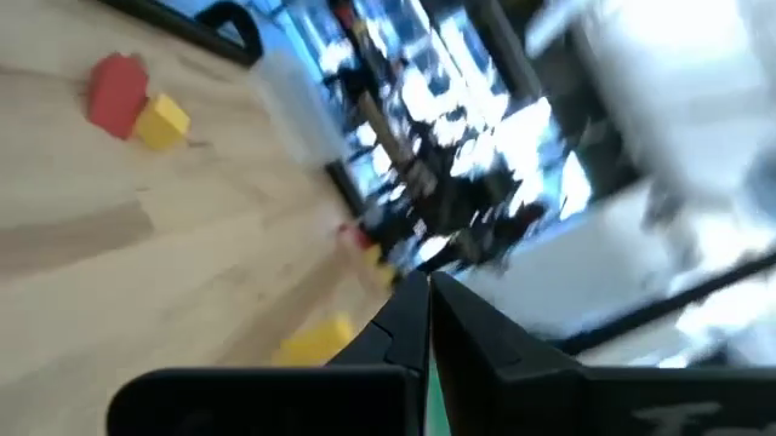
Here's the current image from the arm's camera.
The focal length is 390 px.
[request] How wide must the gripper open to fit around the yellow cube @ column 163, row 122? A rough figure will do.
[reply] 40 mm
[request] What is the direct line distance between the yellow cube @ column 163, row 122 and the red block @ column 119, row 78? A rough figure will do.
[reply] 42 mm
[request] The yellow cube @ column 163, row 122 — depth? A rough figure will do.
[reply] 314 mm
